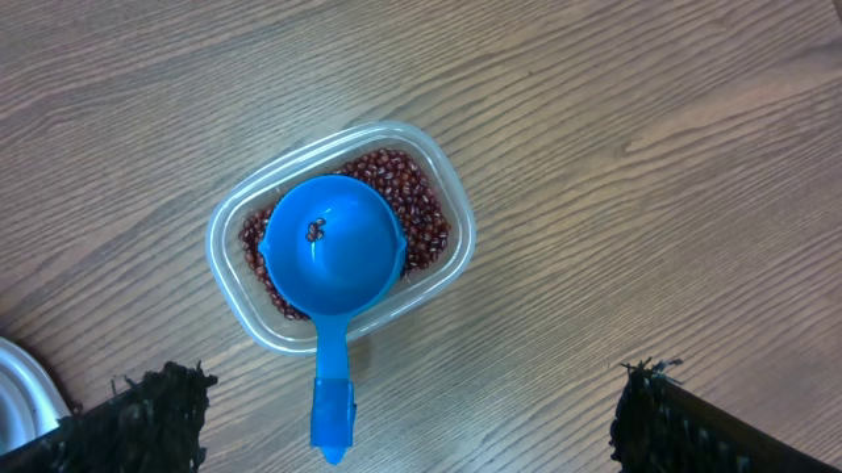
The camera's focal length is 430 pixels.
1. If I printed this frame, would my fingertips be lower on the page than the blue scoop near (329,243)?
yes
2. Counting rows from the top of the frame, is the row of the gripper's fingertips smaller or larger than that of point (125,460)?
smaller
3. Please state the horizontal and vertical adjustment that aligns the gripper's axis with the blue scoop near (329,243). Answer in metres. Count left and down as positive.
(0.060, 0.054)
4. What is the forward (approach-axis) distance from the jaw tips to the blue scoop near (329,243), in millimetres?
186
